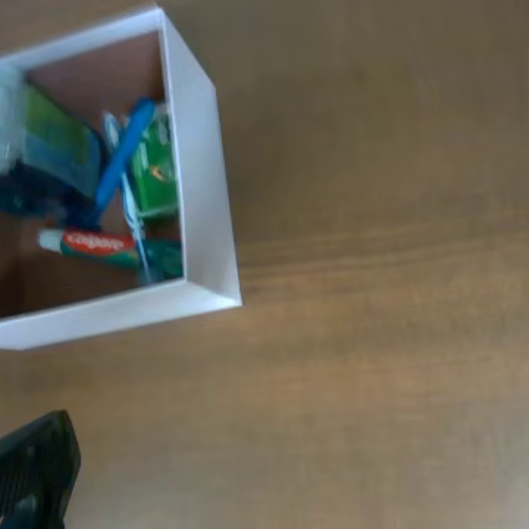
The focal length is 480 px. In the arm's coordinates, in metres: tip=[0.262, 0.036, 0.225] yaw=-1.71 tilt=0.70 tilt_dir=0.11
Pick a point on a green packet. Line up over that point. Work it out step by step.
Green packet: at (152, 162)
Spot straight below the gripper: (378, 401)
Gap right in the picture ≈ -0.165 m
Gap up in the picture ≈ 0.173 m
Picture right, in the arm's axes = (cos(yaw), sin(yaw)) = (cos(-1.71), sin(-1.71)) = (-0.139, -0.990)
Picture up, in the arm's axes = (-sin(yaw), cos(yaw)) = (0.990, -0.139)
Move = gap right · picture right + gap up · picture up = -0.165 · (-0.139, -0.990) + 0.173 · (0.990, -0.139) = (0.194, 0.139) m
New position = tip + move = (0.262, 0.036) + (0.194, 0.139) = (0.456, 0.175) m
Distance to move = √(0.194² + 0.139²) = 0.239 m
Lined up to begin with (within 0.02 m)? 0.239 ≥ 0.02, so no
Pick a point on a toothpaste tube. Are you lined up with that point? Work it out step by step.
Toothpaste tube: at (112, 249)
Spot straight below the gripper: (378, 401)
Gap right in the picture ≈ -0.198 m
Gap up in the picture ≈ 0.109 m
Picture right, in the arm's axes = (cos(yaw), sin(yaw)) = (cos(-1.71), sin(-1.71)) = (-0.139, -0.990)
Picture up, in the arm's axes = (-sin(yaw), cos(yaw)) = (0.990, -0.139)
Move = gap right · picture right + gap up · picture up = -0.198 · (-0.139, -0.990) + 0.109 · (0.990, -0.139) = (0.135, 0.181) m
New position = tip + move = (0.262, 0.036) + (0.135, 0.181) = (0.397, 0.217) m
Distance to move = √(0.135² + 0.181²) = 0.226 m
Lined up (within 0.02 m)? 0.226 ≥ 0.02, so no
